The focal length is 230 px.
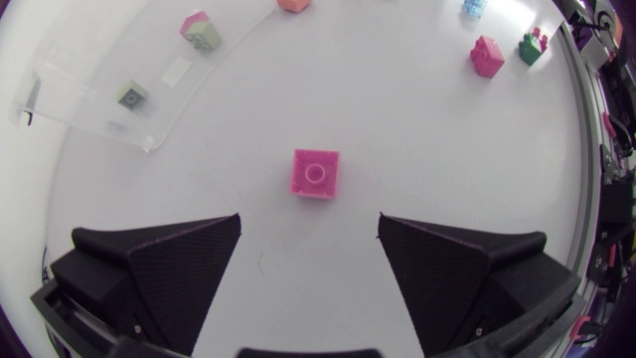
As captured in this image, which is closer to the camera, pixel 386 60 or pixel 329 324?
pixel 329 324

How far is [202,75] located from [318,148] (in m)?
0.16

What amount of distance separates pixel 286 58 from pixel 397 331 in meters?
0.27

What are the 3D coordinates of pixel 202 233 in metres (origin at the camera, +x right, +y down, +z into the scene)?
(-0.038, 0.025, 0.072)

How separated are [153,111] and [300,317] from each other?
0.27 metres

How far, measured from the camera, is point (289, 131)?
0.19 metres

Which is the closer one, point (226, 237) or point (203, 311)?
point (203, 311)

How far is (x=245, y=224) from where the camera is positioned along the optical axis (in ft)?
0.57

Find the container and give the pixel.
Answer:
(90,99)

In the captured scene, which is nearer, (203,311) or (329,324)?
(203,311)

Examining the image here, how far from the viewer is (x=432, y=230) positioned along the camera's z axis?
6.5 centimetres

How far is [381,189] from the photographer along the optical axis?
0.16m

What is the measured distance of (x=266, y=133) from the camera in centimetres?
19.0

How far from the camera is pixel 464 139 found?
0.16 m

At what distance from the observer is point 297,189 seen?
152 mm

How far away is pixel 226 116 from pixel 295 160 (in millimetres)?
94

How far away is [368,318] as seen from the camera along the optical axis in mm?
138

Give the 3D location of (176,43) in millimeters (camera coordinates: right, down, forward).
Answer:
(-195, -176, 257)
